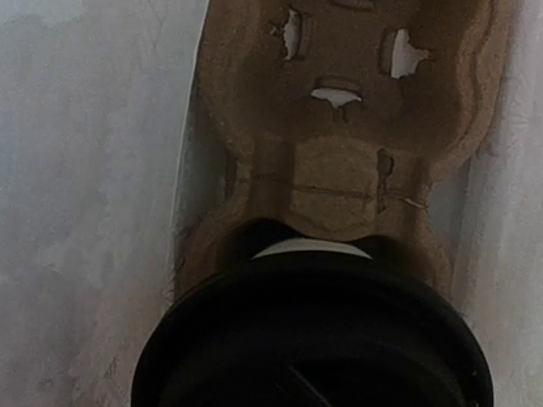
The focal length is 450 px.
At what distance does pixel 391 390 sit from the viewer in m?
0.07

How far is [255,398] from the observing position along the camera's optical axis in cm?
7.6

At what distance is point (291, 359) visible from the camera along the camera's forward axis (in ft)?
0.24

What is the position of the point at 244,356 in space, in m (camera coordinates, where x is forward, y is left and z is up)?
(0.073, 0.005, -0.026)

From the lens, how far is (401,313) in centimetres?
8.3

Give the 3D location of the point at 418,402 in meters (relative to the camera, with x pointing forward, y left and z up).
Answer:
(0.072, -0.026, -0.036)

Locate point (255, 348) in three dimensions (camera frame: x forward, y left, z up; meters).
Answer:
(0.073, 0.003, -0.025)

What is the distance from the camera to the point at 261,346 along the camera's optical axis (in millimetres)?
73

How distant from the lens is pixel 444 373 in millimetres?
74

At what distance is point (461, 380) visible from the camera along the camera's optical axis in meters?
0.08

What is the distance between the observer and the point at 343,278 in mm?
84

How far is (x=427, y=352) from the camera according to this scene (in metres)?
0.08
